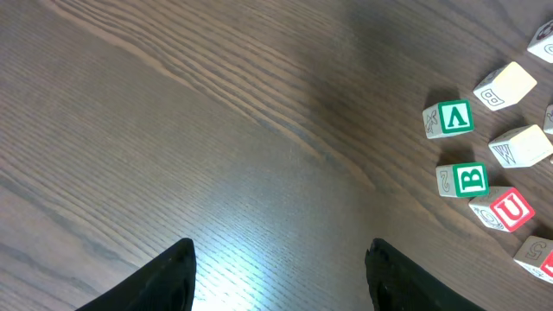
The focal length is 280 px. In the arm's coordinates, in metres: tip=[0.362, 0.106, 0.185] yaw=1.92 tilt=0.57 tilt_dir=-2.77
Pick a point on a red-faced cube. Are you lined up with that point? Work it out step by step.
Red-faced cube: at (504, 211)
Spot straight below the gripper: (280, 211)
Gap right in the image ≈ 0.203 m
Gap up in the image ≈ 0.005 m
Image right, in the arm's axes = (cos(yaw), sin(yaw)) = (cos(1.92), sin(1.92)) = (-0.342, 0.940)
Image up, in the arm's axes = (-sin(yaw), cos(yaw)) = (-0.940, -0.342)
Move = gap right × image right + gap up × image up = 0.203 × (-0.342, 0.940) + 0.005 × (-0.940, -0.342) = (-0.074, 0.189) m
Goal = tip + move = (0.362, 0.106) + (-0.074, 0.189) = (0.288, 0.295) m
Length of the move = √((-0.074)² + 0.189²) = 0.203 m
Lined up (within 0.02 m)? 0.203 ≥ 0.02, so no
